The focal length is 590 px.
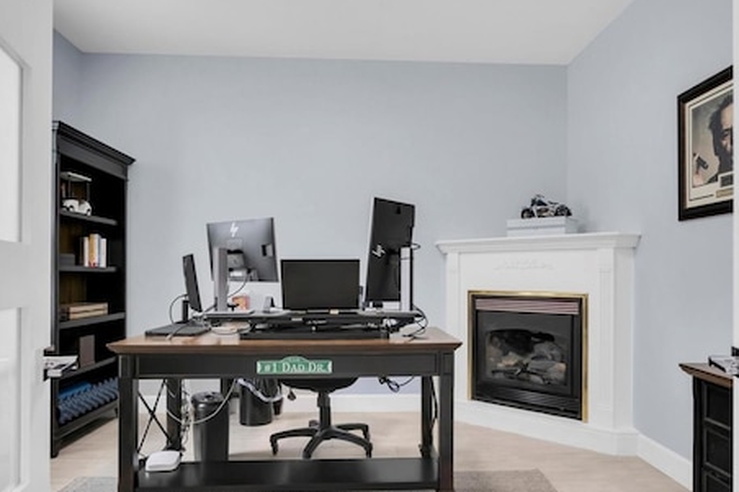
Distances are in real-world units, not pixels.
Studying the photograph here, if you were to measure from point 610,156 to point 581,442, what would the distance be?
1840 mm

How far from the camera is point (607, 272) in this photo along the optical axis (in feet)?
11.6

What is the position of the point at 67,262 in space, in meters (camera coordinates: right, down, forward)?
(-1.83, 0.10, 3.63)

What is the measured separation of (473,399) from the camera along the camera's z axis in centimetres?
418

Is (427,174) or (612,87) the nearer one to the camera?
(612,87)

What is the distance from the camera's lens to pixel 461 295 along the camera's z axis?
432 centimetres

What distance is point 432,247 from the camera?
15.0ft

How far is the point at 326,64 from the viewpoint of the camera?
4626mm

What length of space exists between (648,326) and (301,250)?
8.20 ft

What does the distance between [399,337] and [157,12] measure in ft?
8.78

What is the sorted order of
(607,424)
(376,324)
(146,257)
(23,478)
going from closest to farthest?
(23,478), (376,324), (607,424), (146,257)

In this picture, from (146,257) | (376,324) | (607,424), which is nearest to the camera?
(376,324)

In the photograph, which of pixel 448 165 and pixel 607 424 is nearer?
pixel 607 424

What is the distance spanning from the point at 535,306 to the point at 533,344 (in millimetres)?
278

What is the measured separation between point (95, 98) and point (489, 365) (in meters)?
3.54

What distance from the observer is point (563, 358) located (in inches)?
150

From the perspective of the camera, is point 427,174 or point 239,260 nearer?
point 239,260

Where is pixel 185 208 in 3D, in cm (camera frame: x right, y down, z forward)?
(-140, -28, 456)

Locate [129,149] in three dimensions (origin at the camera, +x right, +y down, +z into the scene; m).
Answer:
(-1.81, -0.72, 4.56)

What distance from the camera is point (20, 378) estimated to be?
95 cm

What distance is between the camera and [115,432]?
3.89 meters

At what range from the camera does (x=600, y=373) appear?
3.54m

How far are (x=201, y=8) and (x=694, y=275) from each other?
324 cm
